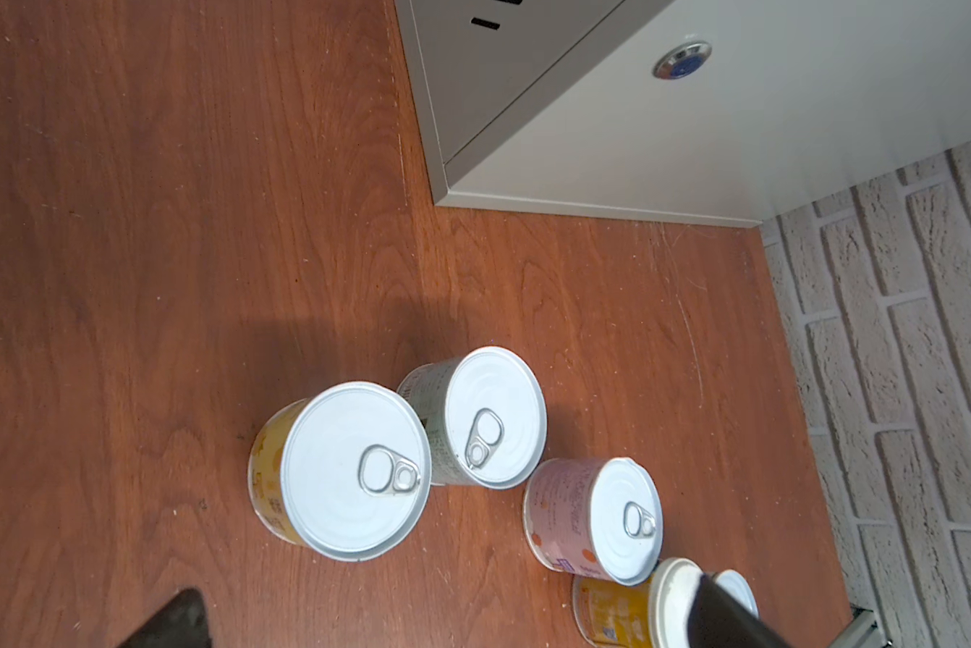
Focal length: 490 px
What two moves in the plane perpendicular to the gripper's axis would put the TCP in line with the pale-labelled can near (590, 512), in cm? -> Go 9.1 cm right and 14.4 cm down.
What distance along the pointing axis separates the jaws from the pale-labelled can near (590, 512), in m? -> I'd say 0.163 m.
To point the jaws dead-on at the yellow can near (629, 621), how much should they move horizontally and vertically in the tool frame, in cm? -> It's 12.1 cm right and 21.5 cm down in the gripper's frame.
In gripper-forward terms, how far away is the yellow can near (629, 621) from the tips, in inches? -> Looks like 5.7 in.
